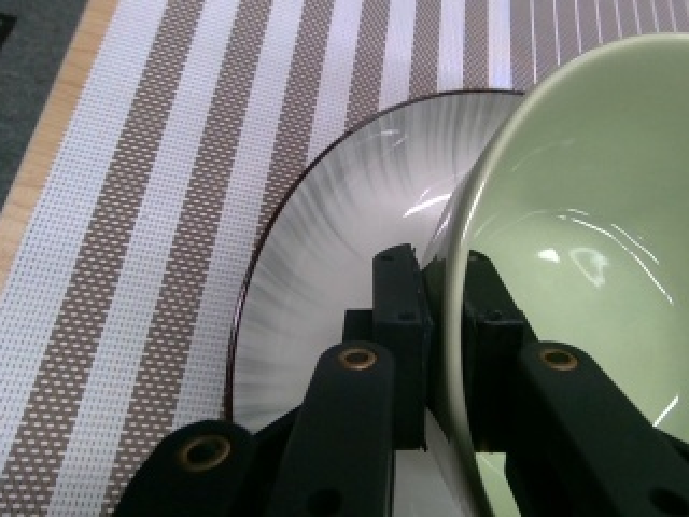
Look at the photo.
- If you stretched a string from point x=89, y=240 straight to point x=188, y=298, how long would it be? Use a full sentence.
- The estimated distance from point x=188, y=298 to point x=89, y=240 is 0.032 m.
- Point x=291, y=393 — depth? Use a full sentence.
- The camera sees point x=291, y=393 at a depth of 0.121 m.
- How far is point x=431, y=80 from where the picture was taken? Use a full sentence.
- From the viewpoint of this photo, point x=431, y=80 is 0.184 m away.
- Estimate how far from the lens point x=535, y=70 is. Use a full sentence.
- By my estimate, point x=535, y=70 is 0.200 m from the camera.
- I need to know: is point x=188, y=298 over 0.07 m from the camera?
- Yes.
